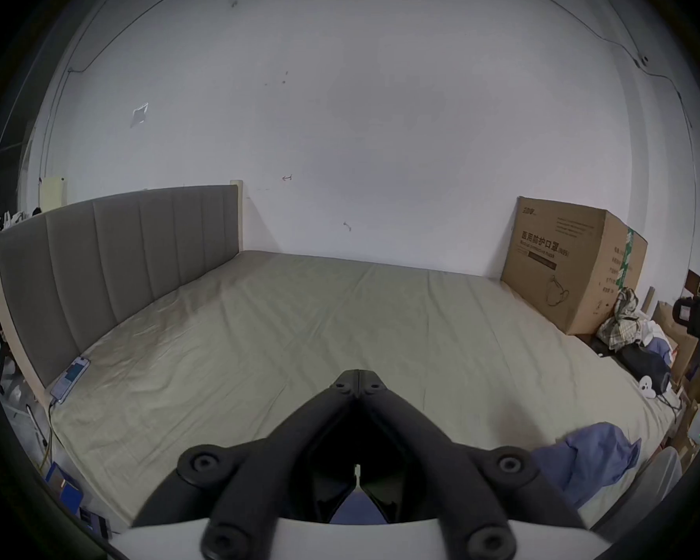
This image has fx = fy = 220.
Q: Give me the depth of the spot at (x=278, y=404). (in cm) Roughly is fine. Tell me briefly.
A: The spot at (x=278, y=404) appears at a camera distance of 33 centimeters.
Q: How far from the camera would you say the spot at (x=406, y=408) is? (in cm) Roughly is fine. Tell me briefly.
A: Seen from the camera, the spot at (x=406, y=408) lies at a depth of 7 centimeters.
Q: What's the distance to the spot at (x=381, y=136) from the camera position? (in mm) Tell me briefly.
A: The spot at (x=381, y=136) appears at a camera distance of 919 millimeters.
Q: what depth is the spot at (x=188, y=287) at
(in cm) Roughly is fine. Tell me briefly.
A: The distance between the lens and the spot at (x=188, y=287) is 67 centimeters.
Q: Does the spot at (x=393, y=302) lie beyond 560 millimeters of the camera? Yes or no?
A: Yes.
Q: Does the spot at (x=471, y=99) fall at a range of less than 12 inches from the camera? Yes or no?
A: No.
